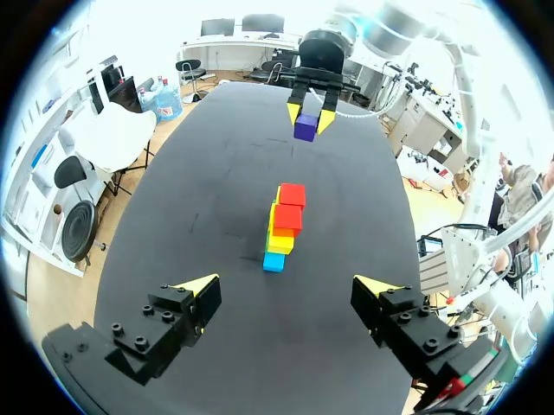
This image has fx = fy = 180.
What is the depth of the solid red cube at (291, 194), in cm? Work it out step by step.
Physical size ≈ 3.1 cm
Edge pixels: (281, 192), (304, 197)
Size in pixels = √((304 - 281)² + (197 - 192)²) = 24 px
Depth = focal length · physical size / size in pixels = 180 · 3.1 / 24 = 23.2 cm
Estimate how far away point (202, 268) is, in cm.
27.2
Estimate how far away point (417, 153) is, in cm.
161.3
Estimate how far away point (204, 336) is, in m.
0.218
